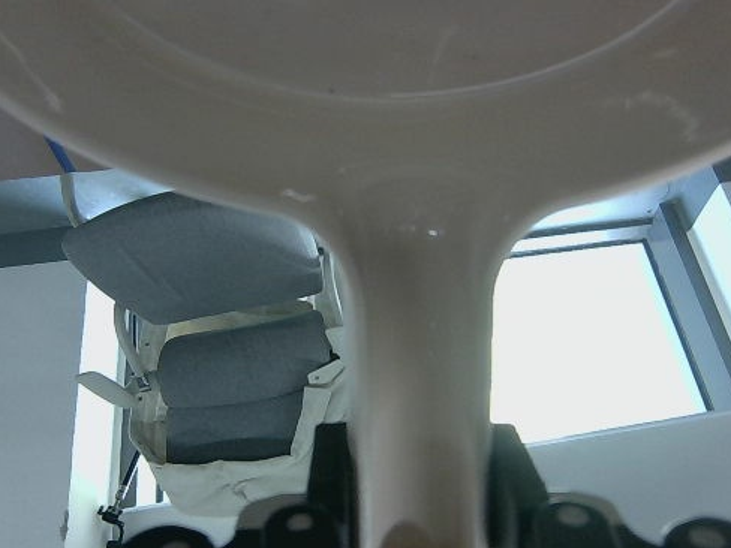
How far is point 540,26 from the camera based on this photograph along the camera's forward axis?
0.592ft

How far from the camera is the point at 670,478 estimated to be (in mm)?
1144

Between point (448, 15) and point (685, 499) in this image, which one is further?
point (685, 499)

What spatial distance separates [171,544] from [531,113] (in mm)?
131

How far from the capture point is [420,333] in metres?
0.140

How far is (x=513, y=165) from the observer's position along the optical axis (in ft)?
0.518

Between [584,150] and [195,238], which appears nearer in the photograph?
[584,150]

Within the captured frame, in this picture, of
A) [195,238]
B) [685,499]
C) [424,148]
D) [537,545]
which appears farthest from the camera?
[195,238]

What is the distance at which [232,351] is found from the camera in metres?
1.451

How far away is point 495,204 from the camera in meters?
0.148

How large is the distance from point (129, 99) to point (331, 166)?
49 millimetres

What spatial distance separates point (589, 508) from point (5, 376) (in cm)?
190.3

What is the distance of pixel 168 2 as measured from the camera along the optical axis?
175mm

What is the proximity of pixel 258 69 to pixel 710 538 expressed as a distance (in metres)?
0.146

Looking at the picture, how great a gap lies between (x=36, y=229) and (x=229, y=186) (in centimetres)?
199.7

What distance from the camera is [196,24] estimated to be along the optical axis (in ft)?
0.585

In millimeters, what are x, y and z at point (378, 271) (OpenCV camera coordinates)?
(3, 0, 145)

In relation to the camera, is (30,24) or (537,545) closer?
(537,545)

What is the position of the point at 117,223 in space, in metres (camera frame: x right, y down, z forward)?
(-0.475, -0.096, 1.346)

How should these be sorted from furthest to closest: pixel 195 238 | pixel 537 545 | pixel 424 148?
pixel 195 238 > pixel 424 148 > pixel 537 545

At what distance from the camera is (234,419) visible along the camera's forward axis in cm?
143.0

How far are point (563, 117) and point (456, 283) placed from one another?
5.9 cm

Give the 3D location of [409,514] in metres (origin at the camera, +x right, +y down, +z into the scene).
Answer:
(0.009, 0.046, 0.135)
